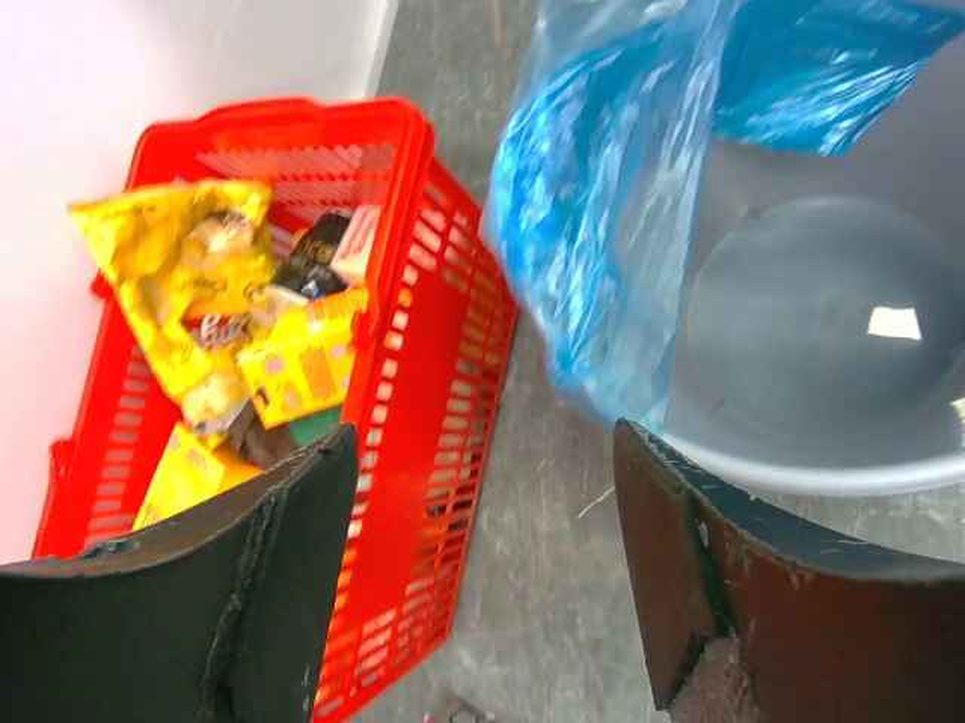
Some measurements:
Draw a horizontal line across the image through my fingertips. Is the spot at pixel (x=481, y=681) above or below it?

Below

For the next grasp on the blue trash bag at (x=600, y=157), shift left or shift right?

Right

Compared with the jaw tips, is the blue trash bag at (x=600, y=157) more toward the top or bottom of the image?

Top

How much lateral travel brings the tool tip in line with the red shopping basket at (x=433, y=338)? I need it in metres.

Left: 0.040 m

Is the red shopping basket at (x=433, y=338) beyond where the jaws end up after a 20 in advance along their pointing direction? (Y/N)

N

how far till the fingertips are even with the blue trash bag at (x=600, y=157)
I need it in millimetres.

148 mm

